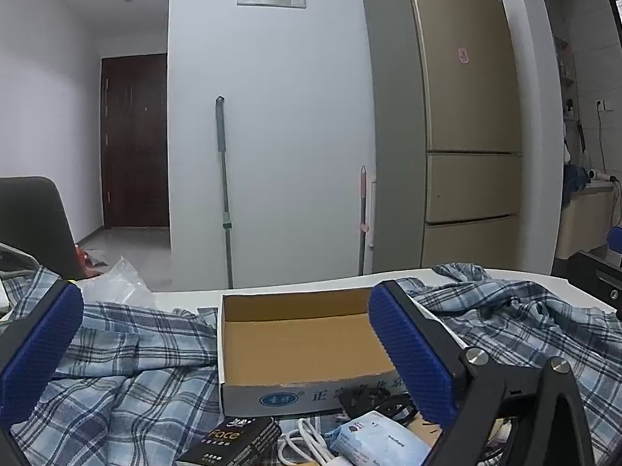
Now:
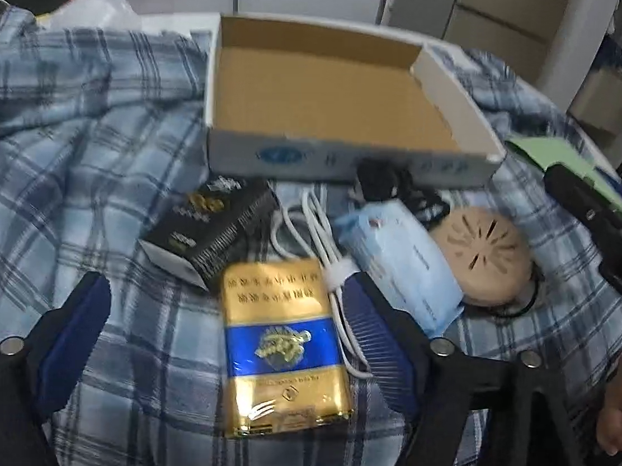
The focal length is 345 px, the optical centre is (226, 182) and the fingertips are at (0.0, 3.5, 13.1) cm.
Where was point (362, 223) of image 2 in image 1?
[344, 429]
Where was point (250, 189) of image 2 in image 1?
[259, 423]
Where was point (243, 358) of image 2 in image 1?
out of view
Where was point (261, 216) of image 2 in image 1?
[269, 441]
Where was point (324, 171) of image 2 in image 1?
[315, 406]
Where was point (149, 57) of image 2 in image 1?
[168, 331]
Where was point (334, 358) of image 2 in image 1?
out of view
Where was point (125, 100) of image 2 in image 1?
[152, 365]
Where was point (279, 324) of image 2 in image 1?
out of view
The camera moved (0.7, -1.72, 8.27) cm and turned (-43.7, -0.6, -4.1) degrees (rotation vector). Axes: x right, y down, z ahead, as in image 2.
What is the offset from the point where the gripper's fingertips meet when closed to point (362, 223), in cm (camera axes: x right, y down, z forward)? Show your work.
Match in image 1: (344, 429)
Lens distortion: too large to triangulate
Depth by eye ~ 16.3 cm
Right of the camera ~ 6.8 cm
Down from the camera ~ 2.0 cm
Offset = (right, down, depth) - fingertips = (6.8, 2.0, 16.3) - (0.0, 3.5, 13.1) = (6.8, -1.5, 3.2) cm
Would closing now pinch that exact spot? no
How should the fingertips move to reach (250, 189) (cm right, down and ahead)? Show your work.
Match in image 1: (259, 423)
Lens distortion: too large to triangulate
Depth by eye ~ 18.6 cm
Right of the camera = (x - centre x) * depth / focal length = (250 - 226) * 18.6 / 345 = 1.3 cm
Down from the camera = (y - centre y) * depth / focal length = (189 - 182) * 18.6 / 345 = 0.4 cm
Offset = (right, down, depth) - fingertips = (1.3, 0.4, 18.6) - (0.0, 3.5, 13.1) = (1.3, -3.1, 5.5) cm
Would closing now pinch that exact spot? no
